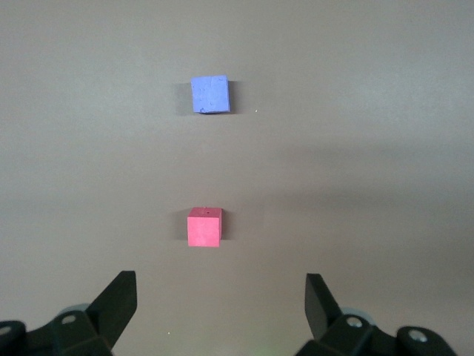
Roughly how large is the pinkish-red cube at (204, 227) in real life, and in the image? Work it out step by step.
True size ≈ 7.9 cm
Edges: (204, 207), (204, 246)
Apparent size = 246 - 207 = 39 px
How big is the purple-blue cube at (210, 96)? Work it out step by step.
True size ≈ 6.0 cm
Edges: (209, 76), (212, 113)
Apparent size = sqrt((212 - 209)^2 + (113 - 76)^2) = 37 px
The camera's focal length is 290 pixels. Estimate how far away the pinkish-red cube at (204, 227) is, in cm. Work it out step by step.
Depth = focal length * true size / apparent size = 290 * 7.9 / 39 = 58.7 cm
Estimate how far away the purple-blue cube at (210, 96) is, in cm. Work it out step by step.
Depth = focal length * true size / apparent size = 290 * 6.0 / 37 = 47.0 cm
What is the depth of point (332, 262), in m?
0.62
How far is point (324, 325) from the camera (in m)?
0.12
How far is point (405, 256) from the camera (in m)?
0.61
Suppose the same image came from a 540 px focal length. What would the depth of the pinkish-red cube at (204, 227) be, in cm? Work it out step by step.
Depth = focal length * true size / apparent size = 540 * 7.9 / 39 = 109.4 cm
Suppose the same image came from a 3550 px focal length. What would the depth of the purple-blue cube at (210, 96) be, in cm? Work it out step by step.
Depth = focal length * true size / apparent size = 3550 * 6.0 / 37 = 575.7 cm
